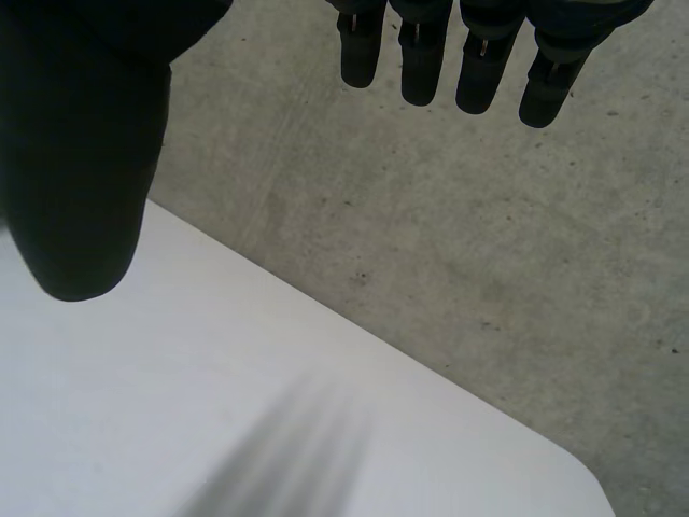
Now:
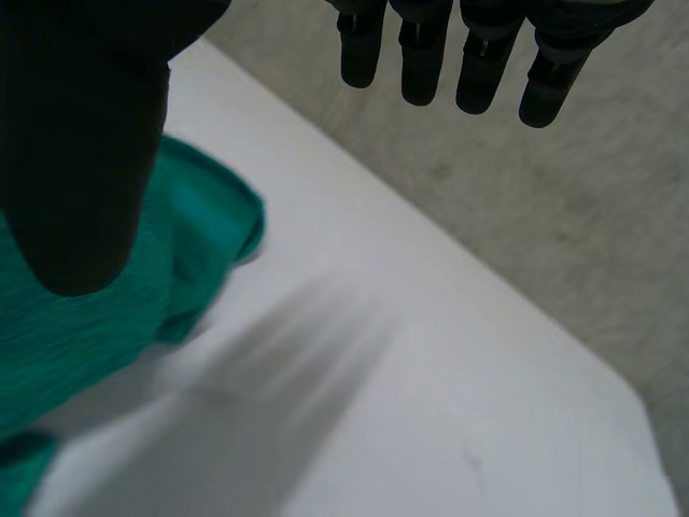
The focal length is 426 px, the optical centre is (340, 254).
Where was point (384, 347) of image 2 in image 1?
[331, 486]
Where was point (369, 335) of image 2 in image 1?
[313, 476]
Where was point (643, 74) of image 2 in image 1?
[517, 176]
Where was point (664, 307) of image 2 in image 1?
[589, 377]
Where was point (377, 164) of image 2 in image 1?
[299, 278]
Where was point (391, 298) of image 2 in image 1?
[331, 425]
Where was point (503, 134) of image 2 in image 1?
[412, 237]
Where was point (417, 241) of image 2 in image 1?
[349, 353]
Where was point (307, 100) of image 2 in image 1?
[222, 225]
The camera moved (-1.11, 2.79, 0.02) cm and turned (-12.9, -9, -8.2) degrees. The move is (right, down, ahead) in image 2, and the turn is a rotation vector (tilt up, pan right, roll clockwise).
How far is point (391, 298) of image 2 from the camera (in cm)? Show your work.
Same point in image 1: (331, 425)
Lens distortion: small
Without the rotation = (331, 425) rotated by (12.9, 9, 8.2) degrees = (380, 324)
Shift in y = 324 - 298 = 26 px
Pixels from centre = 324 - 254 = 70 px
Depth = (focal length * move down - pixels from centre * move ahead) / shift = (426 * 2.79 - 70 * 0.02) / 26 = (1188.54 - 1.4) / 26 = 1187.14 / 26 = 45.7 cm
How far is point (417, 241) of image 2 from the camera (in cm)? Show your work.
Same point in image 1: (349, 353)
Lens distortion: small
Without the rotation = (349, 353) rotated by (12.9, 9, 8.2) degrees = (408, 261)
Shift in y = 261 - 241 = 20 px
Pixels from centre = 261 - 254 = 7 px
Depth = (focal length * move down - pixels from centre * move ahead) / shift = (426 * 2.79 - 7 * 0.02) / 20 = (1188.54 - 0.14) / 20 = 1188.4 / 20 = 59.4 cm
